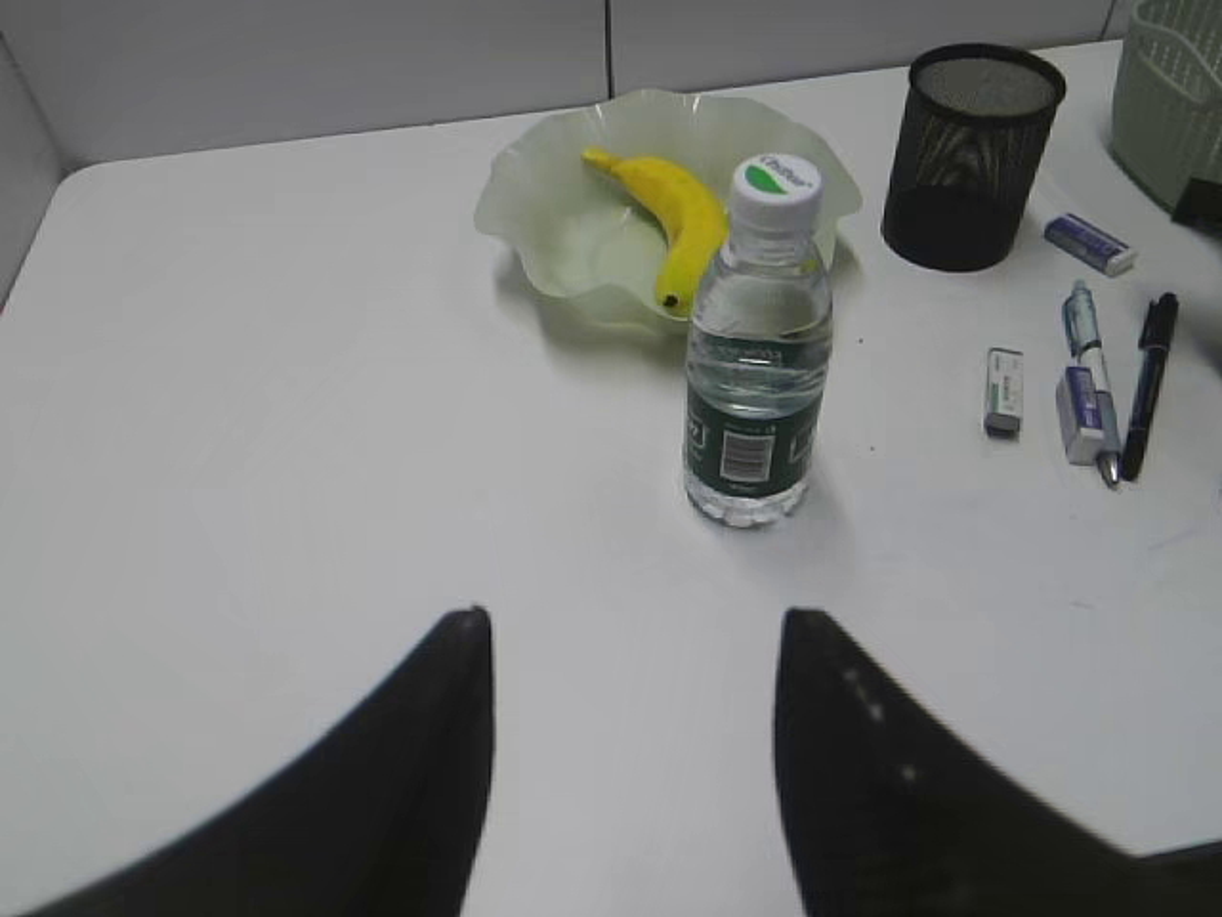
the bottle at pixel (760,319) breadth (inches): 2.2
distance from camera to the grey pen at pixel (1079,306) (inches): 20.4
